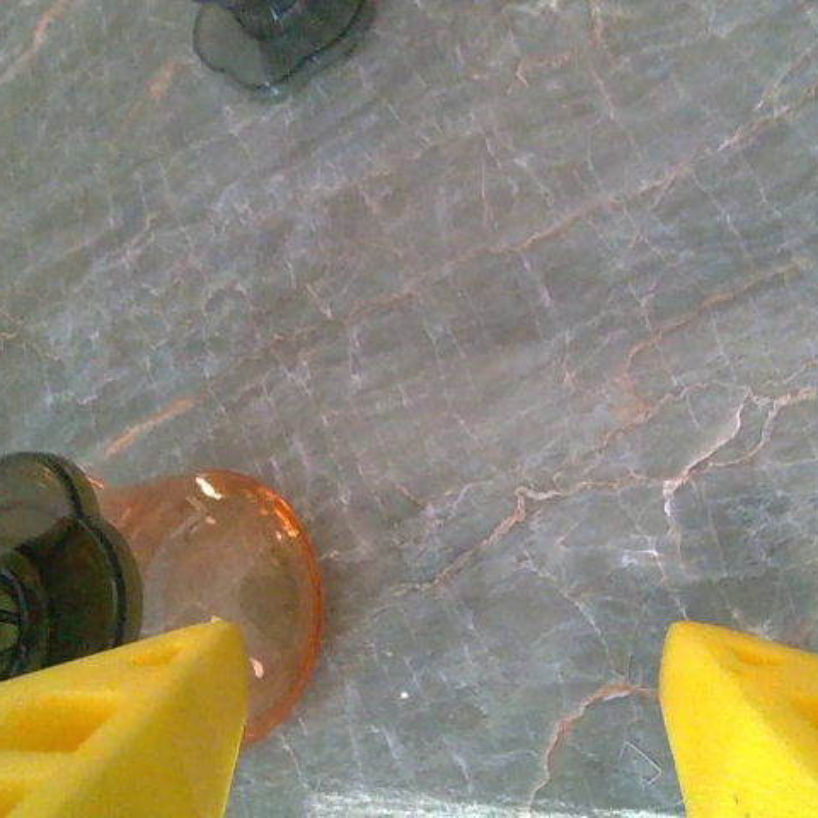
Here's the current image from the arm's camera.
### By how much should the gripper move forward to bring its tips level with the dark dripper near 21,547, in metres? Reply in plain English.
Along the tool axis, the dark dripper near 21,547 sits beyond the tool tip by 0.075 metres.

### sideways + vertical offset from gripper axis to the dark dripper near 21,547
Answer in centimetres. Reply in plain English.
To center the dark dripper near 21,547 on the tool axis, the gripper moves 11.7 centimetres left and 4.1 centimetres down.

